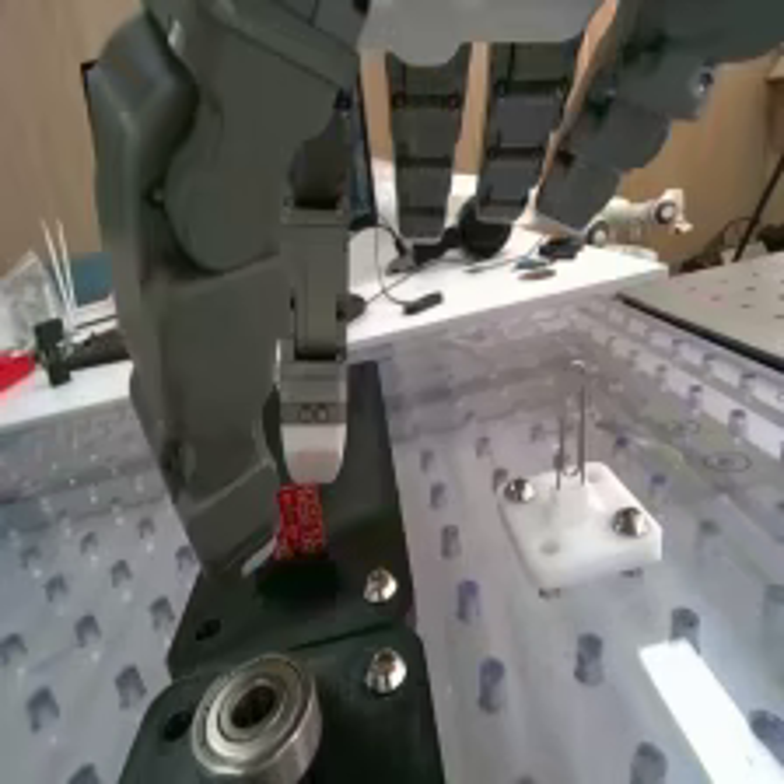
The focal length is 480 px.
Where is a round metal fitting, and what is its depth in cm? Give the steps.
Location: (278, 729)
Edges: (194, 719), (320, 719)
Size in pixels = 320 - 194 = 126 px
Real size ≈ 2.4 cm
Depth = focal length * real size / size in pixels = 480 * 2.4 / 126 = 9.1 cm
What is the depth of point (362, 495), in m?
0.18
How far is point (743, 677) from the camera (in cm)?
10.7
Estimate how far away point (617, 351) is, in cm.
27.1
